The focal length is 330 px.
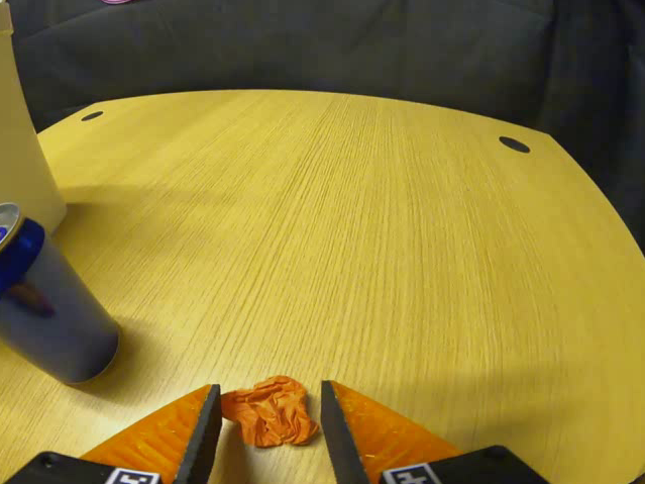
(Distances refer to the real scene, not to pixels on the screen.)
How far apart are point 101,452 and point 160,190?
0.293 metres

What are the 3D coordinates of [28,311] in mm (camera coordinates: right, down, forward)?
(-126, 31, 99)

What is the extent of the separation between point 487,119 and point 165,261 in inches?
25.97

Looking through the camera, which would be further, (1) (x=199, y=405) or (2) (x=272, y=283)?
(2) (x=272, y=283)

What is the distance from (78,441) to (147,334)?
0.296ft

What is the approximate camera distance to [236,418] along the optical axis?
0.133 m

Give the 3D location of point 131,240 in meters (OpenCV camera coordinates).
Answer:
(-0.157, -0.005, 0.243)

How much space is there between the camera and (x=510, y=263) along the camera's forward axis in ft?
0.815

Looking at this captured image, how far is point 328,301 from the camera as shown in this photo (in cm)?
20.7

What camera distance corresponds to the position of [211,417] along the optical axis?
0.337ft

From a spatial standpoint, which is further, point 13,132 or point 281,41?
point 281,41

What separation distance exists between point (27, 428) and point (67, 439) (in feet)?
0.115

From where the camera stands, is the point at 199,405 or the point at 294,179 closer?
the point at 199,405

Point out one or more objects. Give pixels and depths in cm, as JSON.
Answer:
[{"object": "round light wooden desktop", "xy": [370, 216], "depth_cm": 28.2}, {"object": "small crumpled orange paper", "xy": [271, 409], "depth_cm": 13.9}, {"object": "blue-and-silver pop can", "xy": [27, 296], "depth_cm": 9.7}]

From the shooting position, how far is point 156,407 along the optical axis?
13.9cm

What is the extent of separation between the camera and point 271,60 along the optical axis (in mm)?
615

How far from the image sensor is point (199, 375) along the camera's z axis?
0.520 ft

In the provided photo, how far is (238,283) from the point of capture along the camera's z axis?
8.45 inches
